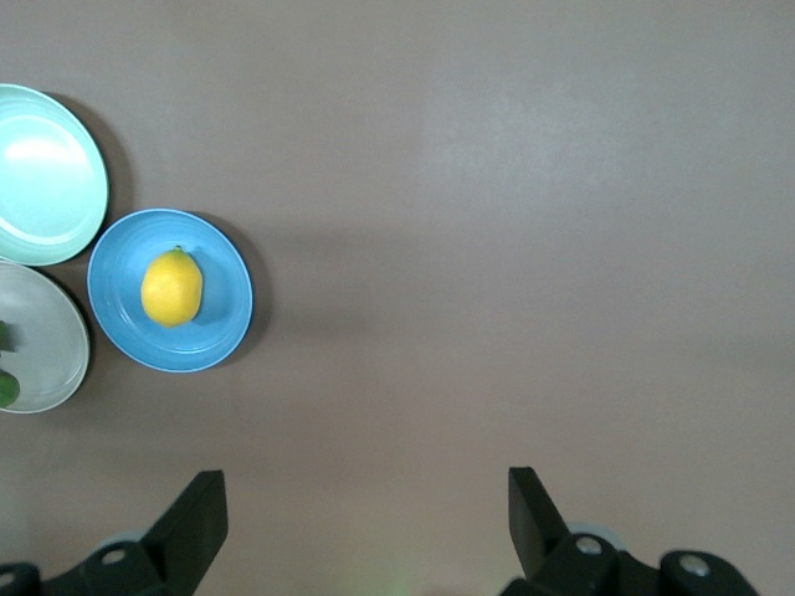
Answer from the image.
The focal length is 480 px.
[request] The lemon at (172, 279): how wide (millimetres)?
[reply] about 68 mm
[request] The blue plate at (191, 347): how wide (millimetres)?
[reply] about 194 mm
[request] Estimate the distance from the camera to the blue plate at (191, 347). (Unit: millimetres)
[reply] about 588 mm
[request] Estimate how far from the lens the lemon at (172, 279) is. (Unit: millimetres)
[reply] about 519 mm
